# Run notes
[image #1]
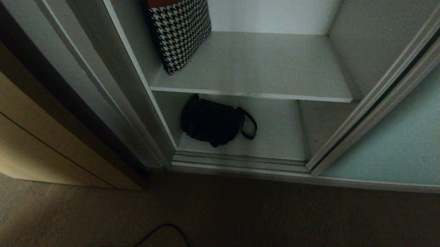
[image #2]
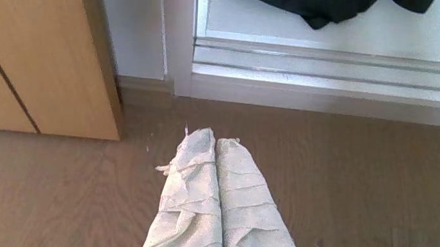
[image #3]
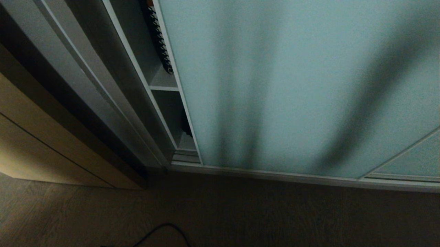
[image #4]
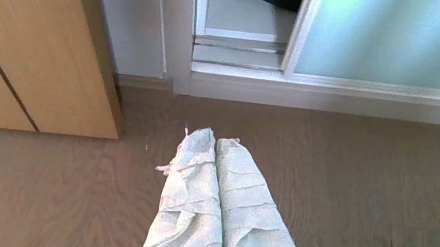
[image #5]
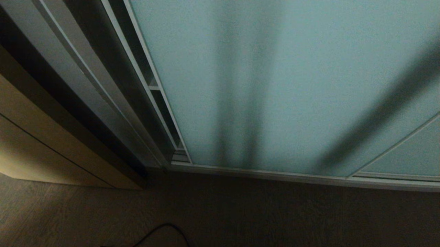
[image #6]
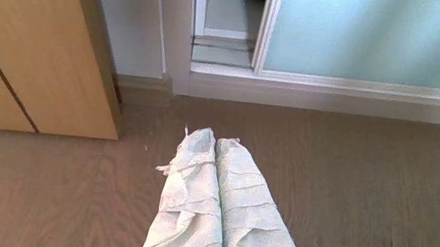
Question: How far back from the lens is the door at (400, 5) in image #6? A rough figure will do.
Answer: 668mm.

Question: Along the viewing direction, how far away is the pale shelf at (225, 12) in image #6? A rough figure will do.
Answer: 893mm.

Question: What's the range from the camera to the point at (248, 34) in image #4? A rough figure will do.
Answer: 875mm.

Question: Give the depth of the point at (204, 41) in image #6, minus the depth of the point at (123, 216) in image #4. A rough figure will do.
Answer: 136mm.

